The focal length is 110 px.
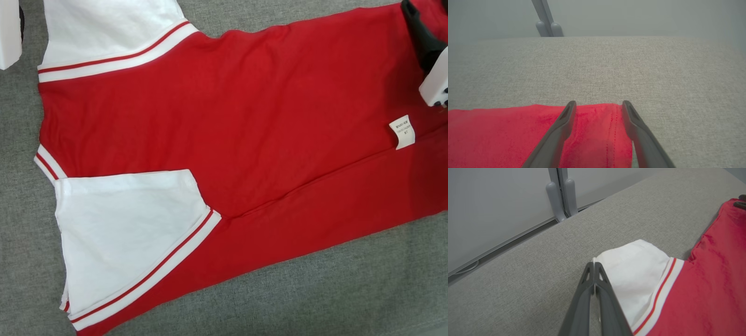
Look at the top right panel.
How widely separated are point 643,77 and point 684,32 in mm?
437

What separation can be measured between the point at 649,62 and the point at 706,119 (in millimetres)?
96

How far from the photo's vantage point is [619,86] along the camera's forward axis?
143 millimetres

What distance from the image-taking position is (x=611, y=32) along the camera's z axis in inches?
17.81

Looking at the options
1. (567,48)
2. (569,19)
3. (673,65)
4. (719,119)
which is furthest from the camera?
(569,19)

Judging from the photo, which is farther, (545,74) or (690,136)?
(545,74)

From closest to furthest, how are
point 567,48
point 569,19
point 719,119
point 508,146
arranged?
point 508,146 → point 719,119 → point 567,48 → point 569,19

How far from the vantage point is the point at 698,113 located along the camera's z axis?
0.126 meters

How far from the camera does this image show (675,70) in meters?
0.159

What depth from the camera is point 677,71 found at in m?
0.158

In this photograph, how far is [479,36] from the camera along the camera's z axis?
501mm

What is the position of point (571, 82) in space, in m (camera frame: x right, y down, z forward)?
(-0.032, -0.013, 0.145)

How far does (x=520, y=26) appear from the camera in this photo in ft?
1.516

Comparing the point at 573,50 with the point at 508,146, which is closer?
the point at 508,146

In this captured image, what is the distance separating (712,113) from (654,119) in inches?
2.79

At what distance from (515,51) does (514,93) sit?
0.088 m

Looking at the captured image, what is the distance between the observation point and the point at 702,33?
16.35 inches

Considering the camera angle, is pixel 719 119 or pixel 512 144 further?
pixel 719 119

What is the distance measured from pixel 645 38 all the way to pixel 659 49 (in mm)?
33

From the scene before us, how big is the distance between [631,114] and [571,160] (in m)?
0.061

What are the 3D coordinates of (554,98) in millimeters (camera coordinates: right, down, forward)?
(-49, 5, 133)

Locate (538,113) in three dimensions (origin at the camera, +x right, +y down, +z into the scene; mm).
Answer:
(-60, 20, 117)

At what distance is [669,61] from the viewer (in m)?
0.169
